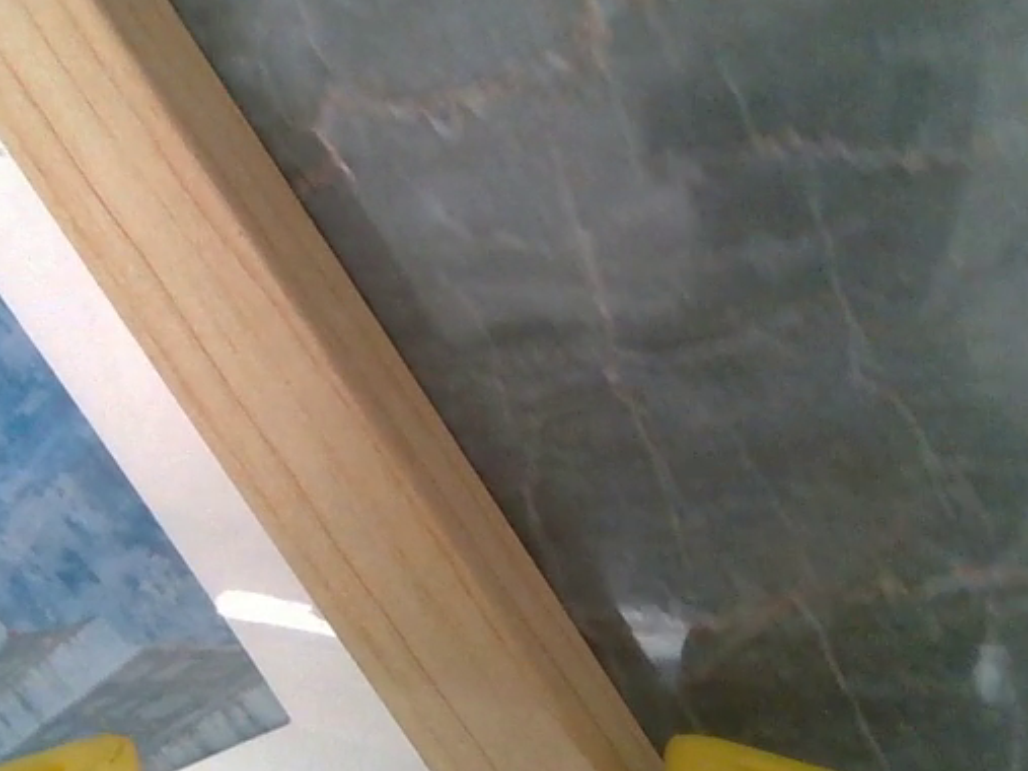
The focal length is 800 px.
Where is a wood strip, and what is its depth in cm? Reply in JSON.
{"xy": [98, 92], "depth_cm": 8.3}
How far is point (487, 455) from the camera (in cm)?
9.8
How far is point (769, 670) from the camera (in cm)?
9.3
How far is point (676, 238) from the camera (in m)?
0.081
